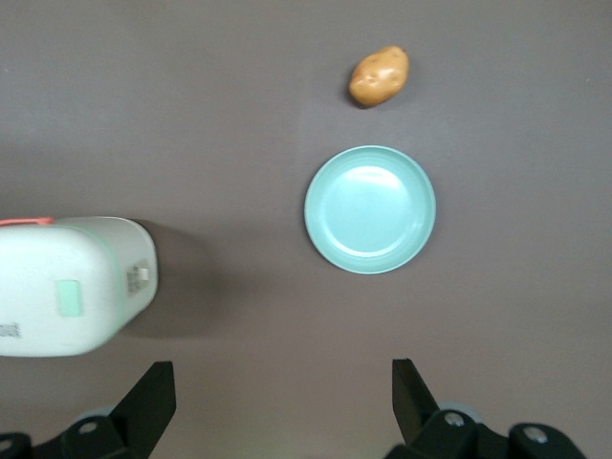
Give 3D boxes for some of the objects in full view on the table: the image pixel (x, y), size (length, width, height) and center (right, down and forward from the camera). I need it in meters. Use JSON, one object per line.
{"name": "brown potato", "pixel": [377, 78], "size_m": [0.089, 0.064, 0.054], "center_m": [0.105, -0.218, 0.536]}
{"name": "turquoise plate", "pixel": [370, 209], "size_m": [0.195, 0.194, 0.021], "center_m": [0.100, -0.030, 0.579]}

